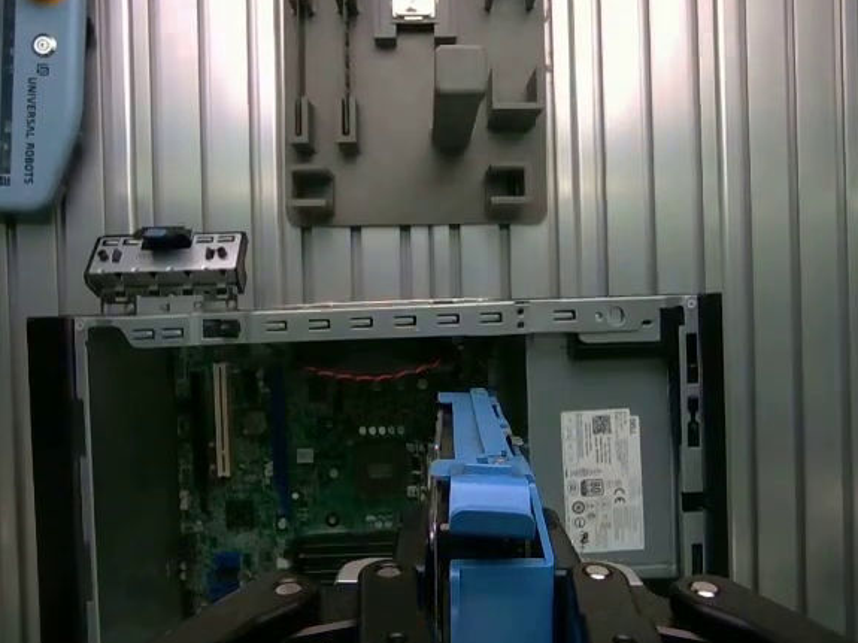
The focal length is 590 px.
* **length (the white sticker) (inches):** 3.0
* **the white sticker breadth (inches):** 1.7
* **depth to the white sticker (inches):** 12.5
